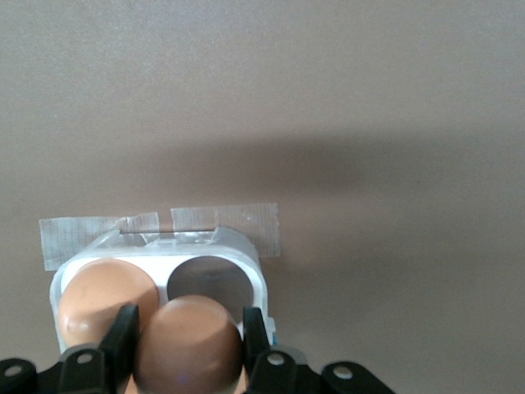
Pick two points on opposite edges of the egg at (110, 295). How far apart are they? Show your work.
Actual size ≈ 4.3 cm
Edges: (58, 315), (152, 281)
Size in pixels = √((152 - 58)² + (315 - 281)²) = 100 px
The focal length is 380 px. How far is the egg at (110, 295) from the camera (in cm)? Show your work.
Distance from the camera = focal length × actual size / size in pixels = 380 × 4.3 / 100 = 16.3 cm
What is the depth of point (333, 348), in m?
0.22
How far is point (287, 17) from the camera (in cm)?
17.8
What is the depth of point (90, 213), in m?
0.20
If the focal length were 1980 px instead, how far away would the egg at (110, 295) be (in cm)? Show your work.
Distance from the camera = focal length × actual size / size in pixels = 1980 × 4.3 / 100 = 85.1 cm
